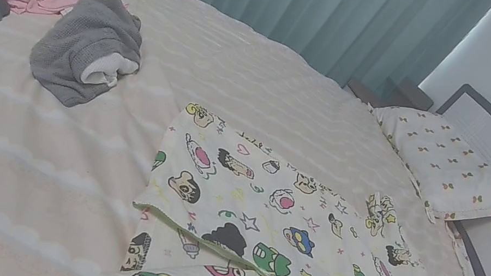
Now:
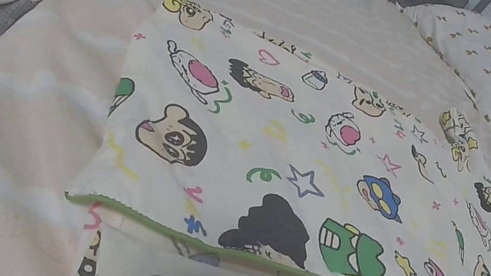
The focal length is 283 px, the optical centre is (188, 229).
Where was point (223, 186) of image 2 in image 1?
[206, 215]
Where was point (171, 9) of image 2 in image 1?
[190, 111]
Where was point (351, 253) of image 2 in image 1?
[271, 261]
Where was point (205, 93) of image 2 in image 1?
[202, 167]
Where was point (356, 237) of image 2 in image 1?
[276, 255]
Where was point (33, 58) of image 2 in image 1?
[110, 126]
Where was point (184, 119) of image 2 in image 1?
[190, 180]
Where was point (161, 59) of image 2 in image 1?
[181, 144]
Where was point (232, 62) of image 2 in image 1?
[220, 150]
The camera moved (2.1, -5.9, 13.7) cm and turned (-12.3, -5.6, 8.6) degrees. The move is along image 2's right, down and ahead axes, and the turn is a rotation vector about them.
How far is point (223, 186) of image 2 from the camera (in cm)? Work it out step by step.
Match in image 1: (206, 215)
Lens distortion: small
Corrected for the turn = (206, 215) rotated by (12.3, 5.6, -8.6) degrees = (228, 147)
Shift in y = 147 - 186 = -39 px
Pixels from centre = 147 - 229 = -82 px
Depth = (focal length * move down - pixels from centre * move ahead) / shift = (283 * (-5.9) - (-82) * 13.7) / (-39) = (-1669.7 - (-1123.4)) / (-39) = -546.3 / (-39) = 14.0 cm
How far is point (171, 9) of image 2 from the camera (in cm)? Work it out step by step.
Match in image 1: (190, 111)
Lens distortion: too large to triangulate
Estimated depth ~ 20.3 cm
